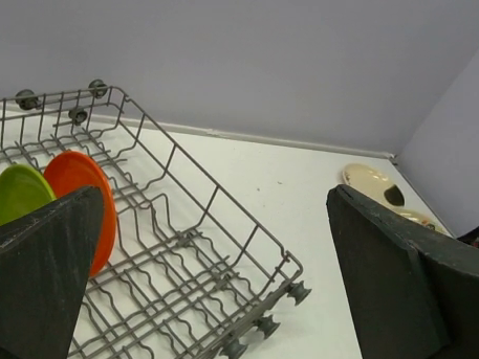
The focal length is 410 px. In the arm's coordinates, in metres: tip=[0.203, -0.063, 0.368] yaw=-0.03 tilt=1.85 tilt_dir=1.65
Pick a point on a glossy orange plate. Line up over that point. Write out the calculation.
Glossy orange plate: at (71, 171)
Going straight down, the gripper lands: below the image
Gap right in the image ~ -0.106 m
Gap up in the image ~ 0.270 m
Image right, in the arm's axes = (cos(yaw), sin(yaw)) = (cos(-0.03), sin(-0.03)) = (1.000, -0.030)
Image up, in the arm's axes = (-sin(yaw), cos(yaw)) = (0.030, 1.000)
Move = gap right * image right + gap up * image up = -0.106 * (1.000, -0.030) + 0.270 * (0.030, 1.000) = (-0.098, 0.273) m
Target = tip + move = (0.203, -0.063) + (-0.098, 0.273) = (0.105, 0.210) m
Distance to move = sqrt((-0.098)**2 + 0.273**2) = 0.290 m
Lined up to begin with (within 0.02 m)? 0.290 >= 0.02, so no
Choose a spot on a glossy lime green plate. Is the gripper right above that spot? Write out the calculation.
Glossy lime green plate: at (22, 189)
Going straight down, the gripper lands: below the image
Gap right in the image ~ -0.145 m
Gap up in the image ~ 0.230 m
Image right, in the arm's axes = (cos(yaw), sin(yaw)) = (cos(-0.03), sin(-0.03)) = (1.000, -0.030)
Image up, in the arm's axes = (-sin(yaw), cos(yaw)) = (0.030, 1.000)
Move = gap right * image right + gap up * image up = -0.145 * (1.000, -0.030) + 0.230 * (0.030, 1.000) = (-0.138, 0.234) m
Target = tip + move = (0.203, -0.063) + (-0.138, 0.234) = (0.065, 0.171) m
Distance to move = sqrt((-0.138)**2 + 0.234**2) = 0.272 m
Lined up (within 0.02 m)? 0.272 >= 0.02, so no
